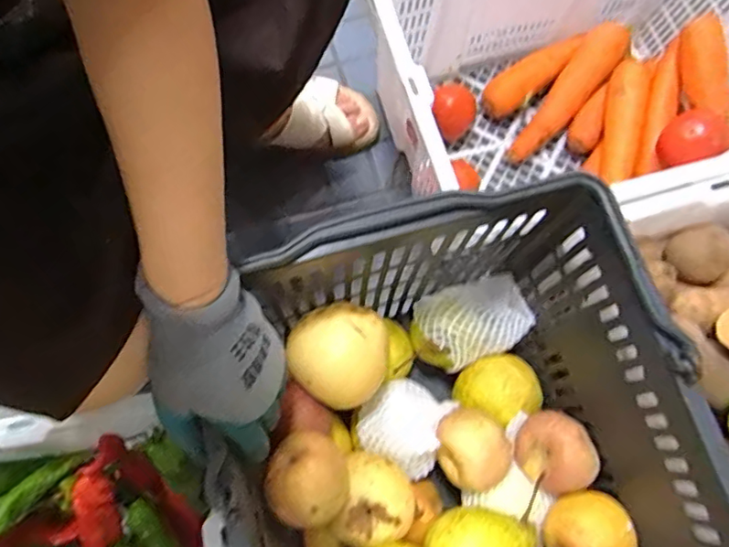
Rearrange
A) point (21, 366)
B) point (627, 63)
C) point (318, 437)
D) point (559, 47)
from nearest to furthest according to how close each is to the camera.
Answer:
1. point (21, 366)
2. point (318, 437)
3. point (627, 63)
4. point (559, 47)

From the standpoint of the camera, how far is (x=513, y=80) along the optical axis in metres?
0.717

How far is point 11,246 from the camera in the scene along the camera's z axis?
1.072 feet

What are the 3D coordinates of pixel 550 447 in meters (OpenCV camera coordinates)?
(0.153, 0.147, 0.487)

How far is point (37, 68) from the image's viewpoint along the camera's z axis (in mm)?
324

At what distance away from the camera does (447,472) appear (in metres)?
0.519

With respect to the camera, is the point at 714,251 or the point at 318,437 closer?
the point at 318,437

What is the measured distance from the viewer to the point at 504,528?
1.506ft

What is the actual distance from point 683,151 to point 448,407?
1.112ft

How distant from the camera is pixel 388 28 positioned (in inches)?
20.20

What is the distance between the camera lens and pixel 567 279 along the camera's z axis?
0.474 m

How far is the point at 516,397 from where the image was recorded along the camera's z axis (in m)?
0.524

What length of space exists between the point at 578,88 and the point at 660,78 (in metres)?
0.083

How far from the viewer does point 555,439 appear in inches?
19.18

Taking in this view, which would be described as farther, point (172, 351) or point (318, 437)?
point (318, 437)

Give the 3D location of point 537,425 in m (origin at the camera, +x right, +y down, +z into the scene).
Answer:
(0.147, 0.132, 0.500)

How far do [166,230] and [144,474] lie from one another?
32.2 centimetres

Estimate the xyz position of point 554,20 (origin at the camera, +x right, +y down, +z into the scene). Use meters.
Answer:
(0.221, -0.299, 0.689)

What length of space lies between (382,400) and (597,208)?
0.797 ft

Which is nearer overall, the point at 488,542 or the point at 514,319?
the point at 488,542

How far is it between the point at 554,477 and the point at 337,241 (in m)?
0.282

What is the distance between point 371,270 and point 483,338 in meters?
0.151

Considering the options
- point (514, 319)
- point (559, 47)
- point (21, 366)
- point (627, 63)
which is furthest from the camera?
point (559, 47)
